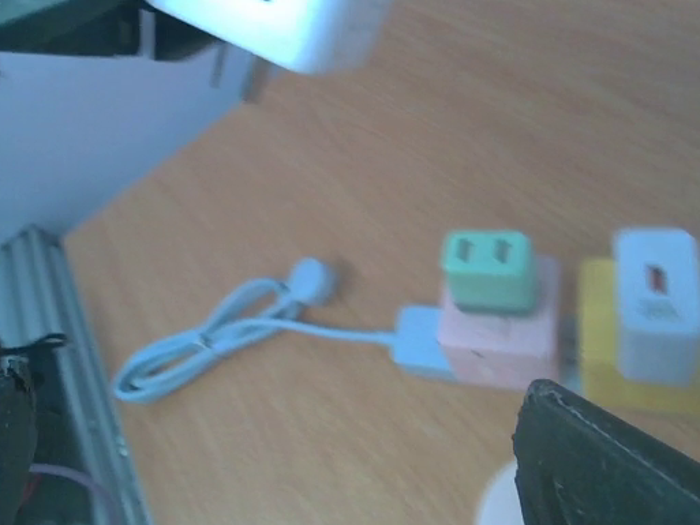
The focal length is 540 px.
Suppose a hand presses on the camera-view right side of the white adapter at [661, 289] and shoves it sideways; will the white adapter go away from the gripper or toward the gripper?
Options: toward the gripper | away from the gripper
toward the gripper

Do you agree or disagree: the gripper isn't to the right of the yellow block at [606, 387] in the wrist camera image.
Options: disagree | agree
agree

